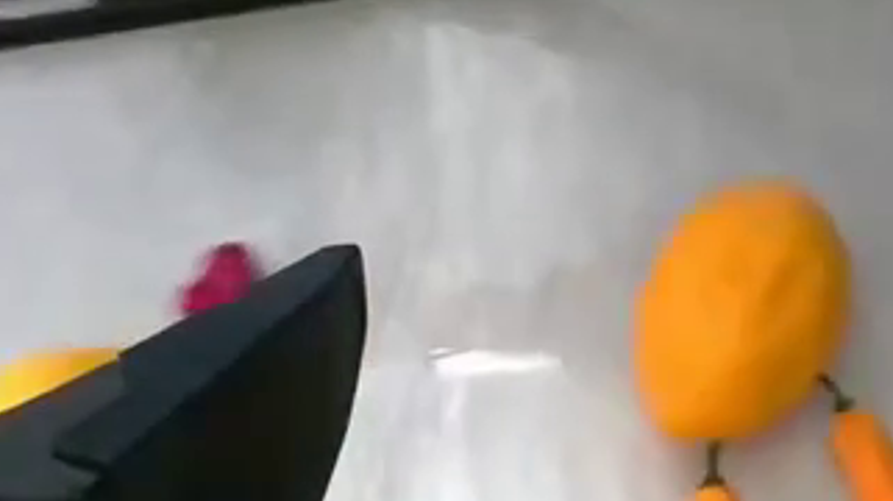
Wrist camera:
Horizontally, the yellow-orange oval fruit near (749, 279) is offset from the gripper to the right.
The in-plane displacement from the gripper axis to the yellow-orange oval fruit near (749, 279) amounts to 1.4 in right and 2.3 in down.
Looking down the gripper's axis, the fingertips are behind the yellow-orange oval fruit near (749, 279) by 4.5 in.
